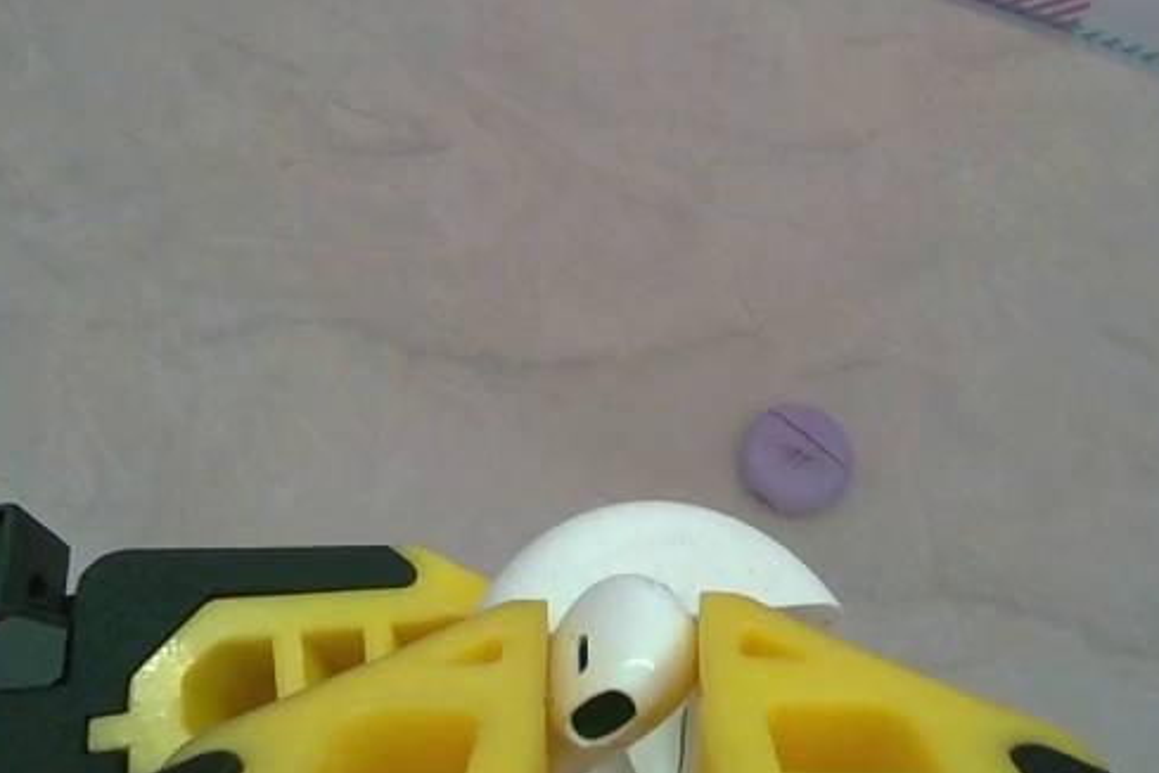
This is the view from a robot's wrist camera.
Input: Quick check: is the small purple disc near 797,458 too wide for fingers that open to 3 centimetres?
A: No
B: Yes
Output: B
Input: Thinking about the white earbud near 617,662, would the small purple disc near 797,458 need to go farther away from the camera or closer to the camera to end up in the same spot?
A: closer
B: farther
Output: A
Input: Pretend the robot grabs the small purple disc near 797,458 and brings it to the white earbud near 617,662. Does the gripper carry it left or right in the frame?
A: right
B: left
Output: B
